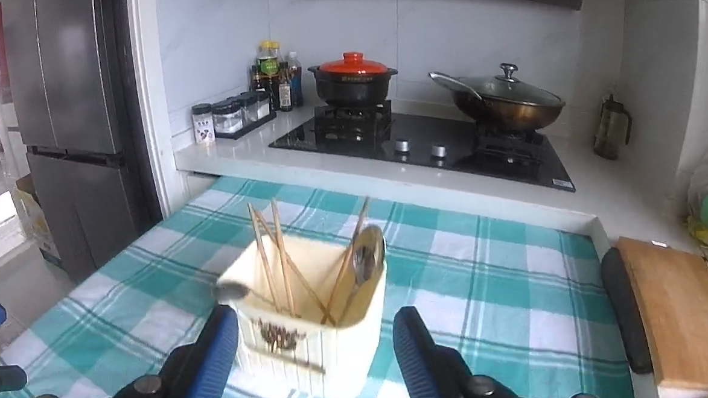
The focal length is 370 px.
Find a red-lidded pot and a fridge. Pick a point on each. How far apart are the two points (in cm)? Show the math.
Red-lidded pot: at (355, 81), depth ≈ 92.4 cm
Fridge: at (70, 64), depth ≈ 91.5 cm
Offset in the image plane ≈ 88.2 cm
Depth offset = 92.4 - 91.5 = 0.9 cm
Distance = √(offset in the image plane² + depth offset²) = √(88.2² + 0.9²) = 88.2 cm
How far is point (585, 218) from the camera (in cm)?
59.9
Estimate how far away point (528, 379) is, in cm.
37.2
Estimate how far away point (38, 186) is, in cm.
138.6
